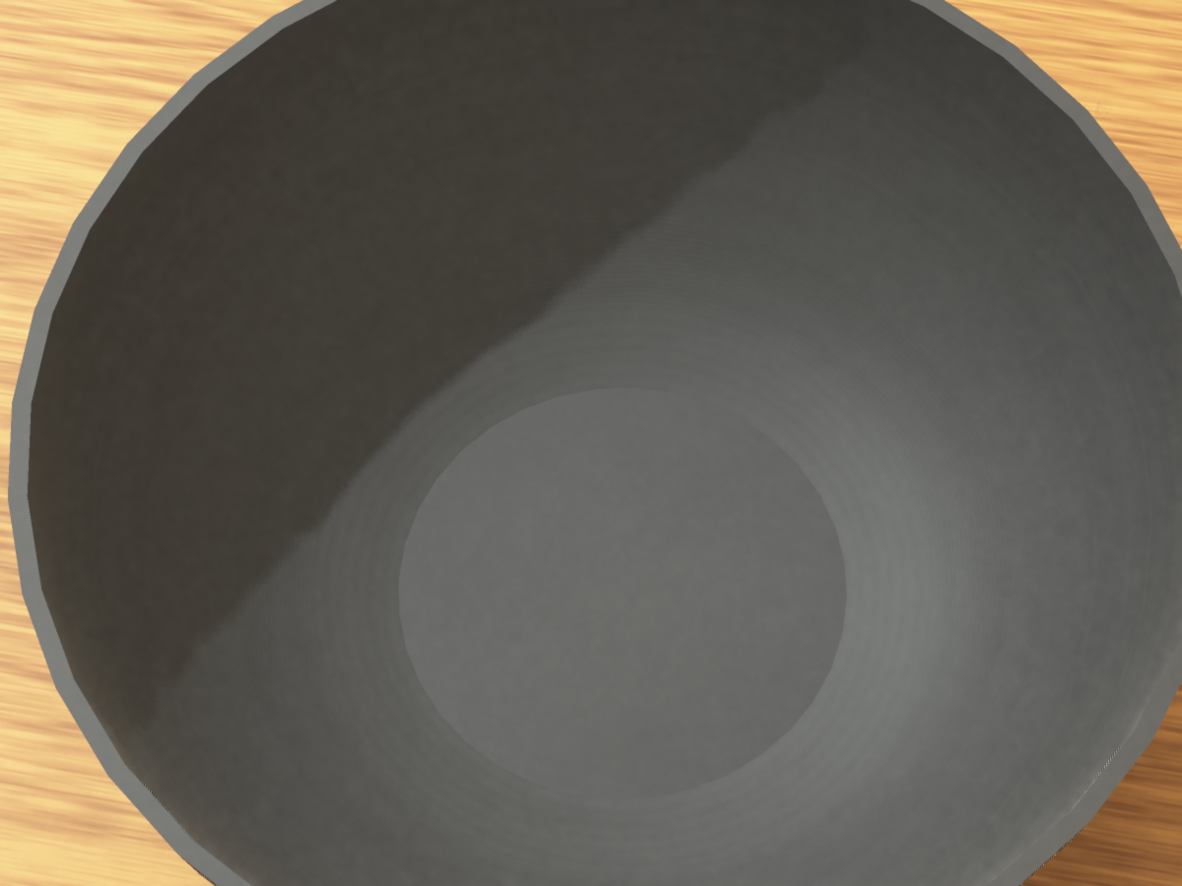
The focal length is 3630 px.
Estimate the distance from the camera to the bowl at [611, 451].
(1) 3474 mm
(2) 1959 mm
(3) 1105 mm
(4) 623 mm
(4)

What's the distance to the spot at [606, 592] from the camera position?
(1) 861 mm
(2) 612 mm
(2)

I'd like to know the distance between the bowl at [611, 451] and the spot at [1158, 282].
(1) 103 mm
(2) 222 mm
(1)

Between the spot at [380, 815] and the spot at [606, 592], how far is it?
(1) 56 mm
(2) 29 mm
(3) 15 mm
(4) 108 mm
(1)

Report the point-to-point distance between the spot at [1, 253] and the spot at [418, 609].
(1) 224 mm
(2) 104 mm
(2)

